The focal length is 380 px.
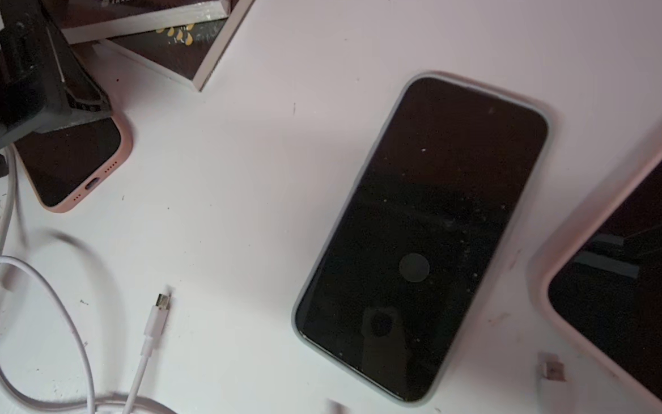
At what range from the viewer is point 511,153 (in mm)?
208

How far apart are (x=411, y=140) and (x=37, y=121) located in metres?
0.185

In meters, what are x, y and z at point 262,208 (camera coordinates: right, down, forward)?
(-0.042, 0.001, 0.222)

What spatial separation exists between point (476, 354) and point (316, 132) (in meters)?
0.137

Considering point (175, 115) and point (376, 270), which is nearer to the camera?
point (376, 270)

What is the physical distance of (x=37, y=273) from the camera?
0.215 metres

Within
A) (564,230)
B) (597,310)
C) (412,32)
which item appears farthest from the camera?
(412,32)

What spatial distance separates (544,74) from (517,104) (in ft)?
0.096

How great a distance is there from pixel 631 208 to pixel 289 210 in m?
0.156

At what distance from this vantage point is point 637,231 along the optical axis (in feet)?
0.628

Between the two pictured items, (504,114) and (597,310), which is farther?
(504,114)

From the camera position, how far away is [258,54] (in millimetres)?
250

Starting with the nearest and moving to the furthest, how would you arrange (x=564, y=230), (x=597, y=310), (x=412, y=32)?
(x=597, y=310)
(x=564, y=230)
(x=412, y=32)

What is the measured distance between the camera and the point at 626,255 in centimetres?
18.9

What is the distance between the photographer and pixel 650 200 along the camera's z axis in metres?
0.194

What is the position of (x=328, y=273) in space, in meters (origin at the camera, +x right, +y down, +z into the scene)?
(-0.003, 0.033, 0.201)

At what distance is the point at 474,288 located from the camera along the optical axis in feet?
0.634

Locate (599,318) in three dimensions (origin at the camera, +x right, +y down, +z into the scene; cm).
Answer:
(11.1, 4.5, 18.3)

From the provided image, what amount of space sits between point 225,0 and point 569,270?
22.7 centimetres

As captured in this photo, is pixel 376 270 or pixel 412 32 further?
pixel 412 32

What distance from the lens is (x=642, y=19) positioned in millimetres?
230

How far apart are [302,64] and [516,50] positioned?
0.387ft

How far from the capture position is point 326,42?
0.810ft
